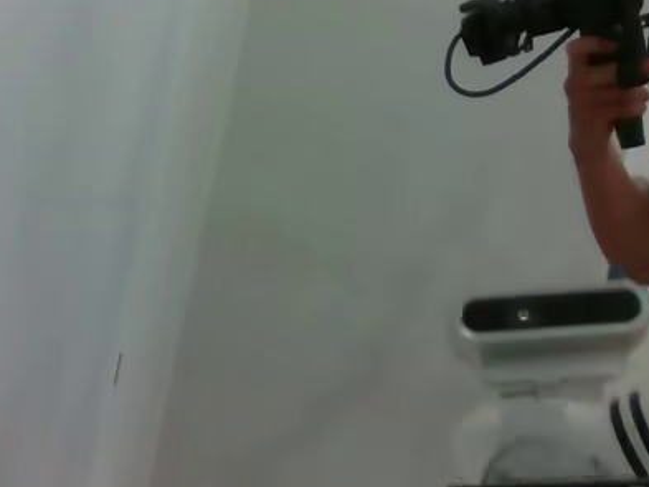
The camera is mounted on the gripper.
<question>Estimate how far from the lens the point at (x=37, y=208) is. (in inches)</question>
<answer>36.8 in.</answer>
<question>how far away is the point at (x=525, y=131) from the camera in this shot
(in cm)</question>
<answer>170.8 cm.</answer>
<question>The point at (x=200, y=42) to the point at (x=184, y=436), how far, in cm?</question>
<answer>66.7 cm.</answer>
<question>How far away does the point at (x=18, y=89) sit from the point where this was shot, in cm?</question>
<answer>84.3 cm.</answer>
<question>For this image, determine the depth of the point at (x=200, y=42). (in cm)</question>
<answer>140.5 cm.</answer>
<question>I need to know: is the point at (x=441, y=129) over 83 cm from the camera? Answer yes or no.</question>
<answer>Yes.</answer>
